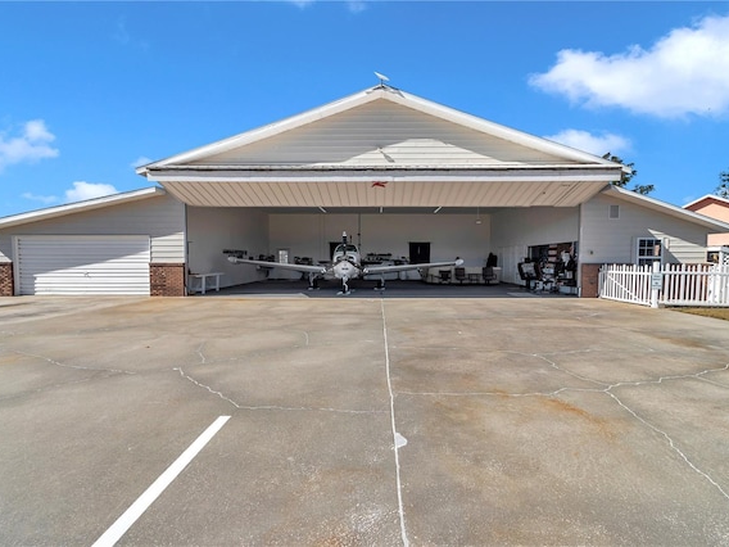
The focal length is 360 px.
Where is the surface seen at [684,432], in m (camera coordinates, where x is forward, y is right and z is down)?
(3.30, 2.98, 1.47)

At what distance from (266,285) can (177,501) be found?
19196mm

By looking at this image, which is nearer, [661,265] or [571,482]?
[571,482]

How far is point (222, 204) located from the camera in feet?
50.8

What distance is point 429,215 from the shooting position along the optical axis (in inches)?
1017

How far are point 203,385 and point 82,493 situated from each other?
206 centimetres

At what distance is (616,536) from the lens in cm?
207

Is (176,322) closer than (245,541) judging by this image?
No

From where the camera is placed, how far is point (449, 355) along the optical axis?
19.5 feet

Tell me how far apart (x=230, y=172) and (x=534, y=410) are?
1275 centimetres

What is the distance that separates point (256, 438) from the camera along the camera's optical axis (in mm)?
3278

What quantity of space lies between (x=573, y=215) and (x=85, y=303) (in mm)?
19012

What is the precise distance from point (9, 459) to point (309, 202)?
13370mm

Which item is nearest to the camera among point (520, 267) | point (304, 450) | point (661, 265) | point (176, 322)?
point (304, 450)

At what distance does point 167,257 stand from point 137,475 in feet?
45.5

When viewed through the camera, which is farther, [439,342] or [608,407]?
[439,342]

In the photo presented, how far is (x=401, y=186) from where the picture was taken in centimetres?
1406

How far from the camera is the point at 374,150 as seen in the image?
13.8 meters

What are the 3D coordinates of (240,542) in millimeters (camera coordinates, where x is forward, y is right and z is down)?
(2074, -700, 1520)

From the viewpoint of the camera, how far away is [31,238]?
15.1 m

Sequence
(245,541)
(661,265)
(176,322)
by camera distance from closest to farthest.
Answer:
(245,541), (176,322), (661,265)

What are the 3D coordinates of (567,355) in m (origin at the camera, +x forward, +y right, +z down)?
(5.93, 3.37, 1.35)

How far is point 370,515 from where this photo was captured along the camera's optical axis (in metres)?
2.26
